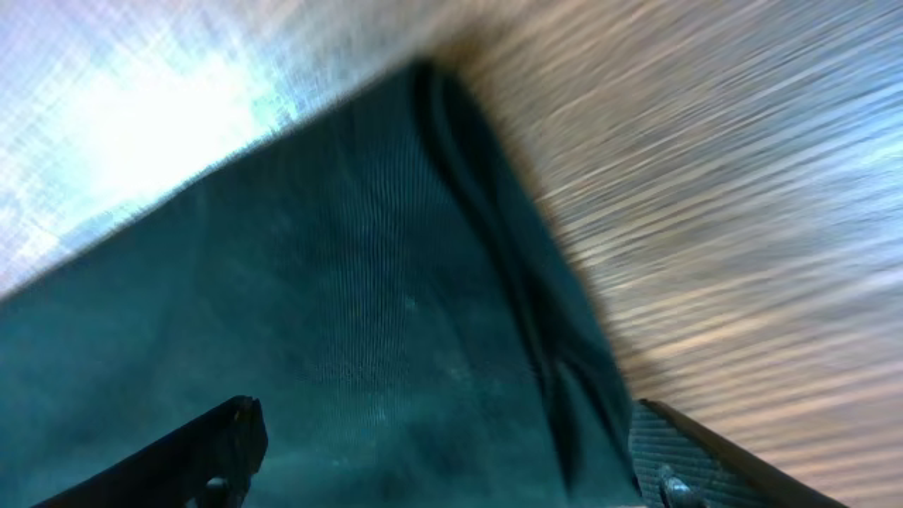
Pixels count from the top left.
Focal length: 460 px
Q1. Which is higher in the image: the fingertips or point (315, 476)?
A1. The fingertips

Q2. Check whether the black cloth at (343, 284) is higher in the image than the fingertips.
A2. Yes

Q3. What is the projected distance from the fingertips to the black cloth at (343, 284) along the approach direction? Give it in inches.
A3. 1.8 inches

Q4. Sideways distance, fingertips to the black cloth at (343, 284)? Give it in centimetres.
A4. Left by 3.0 centimetres

